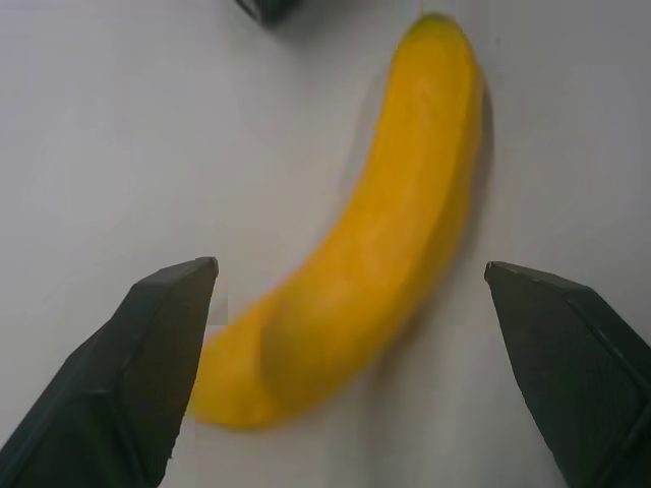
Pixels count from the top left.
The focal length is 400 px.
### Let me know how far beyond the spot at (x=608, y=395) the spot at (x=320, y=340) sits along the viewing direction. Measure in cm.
5.7

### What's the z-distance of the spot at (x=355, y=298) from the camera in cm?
11.8

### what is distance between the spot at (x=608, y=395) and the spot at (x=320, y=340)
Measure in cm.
7.3

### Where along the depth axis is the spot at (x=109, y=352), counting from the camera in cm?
6.0

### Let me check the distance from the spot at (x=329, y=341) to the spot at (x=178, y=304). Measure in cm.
5.4

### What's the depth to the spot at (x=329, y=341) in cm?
11.8

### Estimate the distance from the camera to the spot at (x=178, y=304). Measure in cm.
7.7

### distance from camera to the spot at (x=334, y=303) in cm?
12.0

